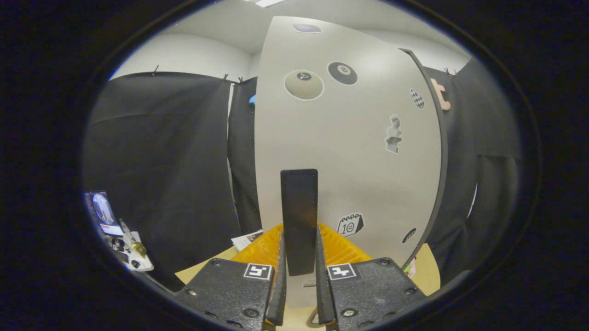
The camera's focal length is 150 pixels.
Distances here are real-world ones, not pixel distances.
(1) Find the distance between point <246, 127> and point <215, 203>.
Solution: 0.693 meters.
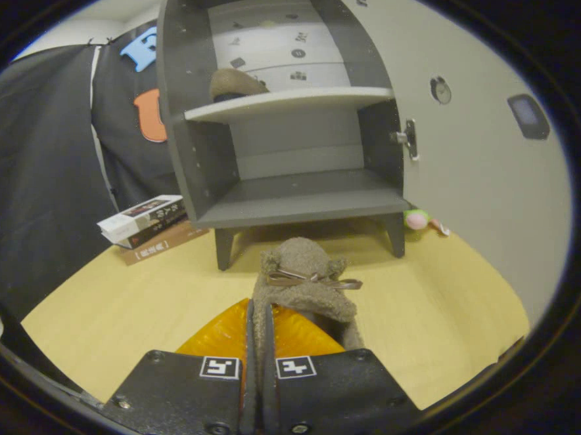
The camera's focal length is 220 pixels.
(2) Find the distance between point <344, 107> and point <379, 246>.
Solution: 0.334 meters.
